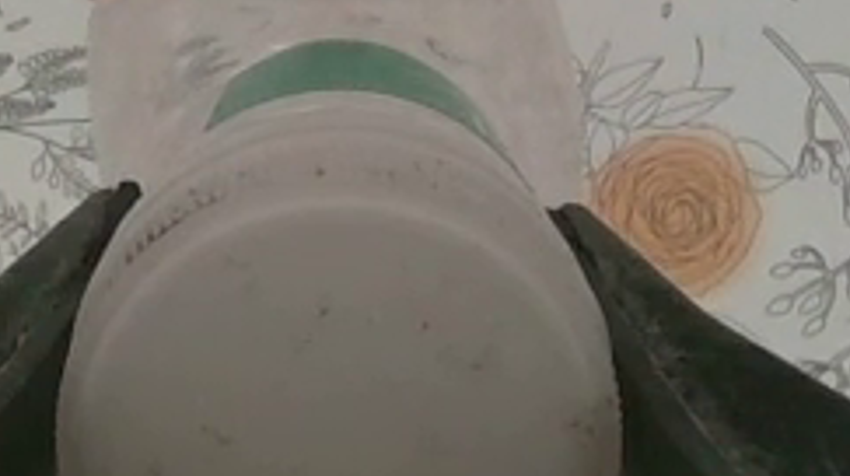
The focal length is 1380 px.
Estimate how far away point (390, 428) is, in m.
0.100
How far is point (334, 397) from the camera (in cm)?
10.0
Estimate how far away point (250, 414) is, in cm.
10.0
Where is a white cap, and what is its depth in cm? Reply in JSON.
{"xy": [341, 400], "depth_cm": 10.0}
